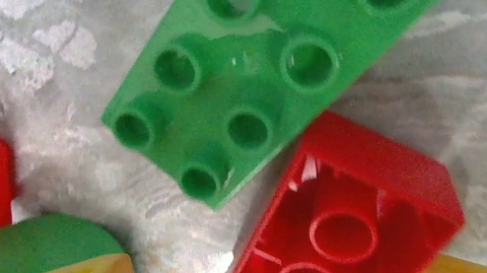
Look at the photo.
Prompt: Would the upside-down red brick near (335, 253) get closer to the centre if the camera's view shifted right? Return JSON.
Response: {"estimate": "yes"}

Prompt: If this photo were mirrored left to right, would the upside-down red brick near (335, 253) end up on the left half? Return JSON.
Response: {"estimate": "yes"}

